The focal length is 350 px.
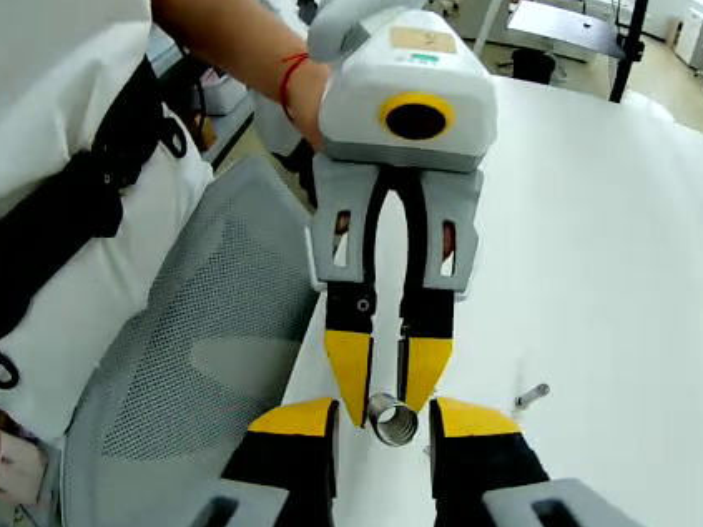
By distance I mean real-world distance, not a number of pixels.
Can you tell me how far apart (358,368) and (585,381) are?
284 millimetres

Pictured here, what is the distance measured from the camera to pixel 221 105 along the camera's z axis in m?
1.666

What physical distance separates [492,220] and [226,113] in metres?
1.766

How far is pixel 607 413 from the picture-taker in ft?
0.868

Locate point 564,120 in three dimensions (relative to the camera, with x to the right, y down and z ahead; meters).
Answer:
(0.384, -0.258, 0.515)

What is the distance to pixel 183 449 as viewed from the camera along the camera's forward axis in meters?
0.267

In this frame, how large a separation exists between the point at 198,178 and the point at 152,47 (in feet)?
4.345

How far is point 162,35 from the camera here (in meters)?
1.099

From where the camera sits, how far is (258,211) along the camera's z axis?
1.145 ft

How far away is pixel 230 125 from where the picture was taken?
1.696m

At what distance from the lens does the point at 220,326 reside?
12.75 inches

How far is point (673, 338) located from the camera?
0.283m

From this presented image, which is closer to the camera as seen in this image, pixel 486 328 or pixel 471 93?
pixel 471 93

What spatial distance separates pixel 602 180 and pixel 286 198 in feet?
1.516

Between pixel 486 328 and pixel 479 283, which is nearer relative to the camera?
pixel 486 328

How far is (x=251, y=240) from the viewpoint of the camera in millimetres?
349

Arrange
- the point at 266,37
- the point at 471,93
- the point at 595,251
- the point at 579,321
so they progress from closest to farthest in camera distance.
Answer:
the point at 471,93
the point at 266,37
the point at 579,321
the point at 595,251

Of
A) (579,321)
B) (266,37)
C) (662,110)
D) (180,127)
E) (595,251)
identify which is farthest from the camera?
(662,110)

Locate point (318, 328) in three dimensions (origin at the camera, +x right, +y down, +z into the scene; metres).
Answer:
(-0.035, 0.068, 0.365)

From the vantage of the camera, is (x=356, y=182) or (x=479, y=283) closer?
(x=356, y=182)

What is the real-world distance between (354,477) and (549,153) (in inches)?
20.43

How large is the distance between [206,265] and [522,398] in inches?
12.54

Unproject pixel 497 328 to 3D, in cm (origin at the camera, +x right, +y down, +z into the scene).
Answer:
(15.1, 7.0, 34.0)
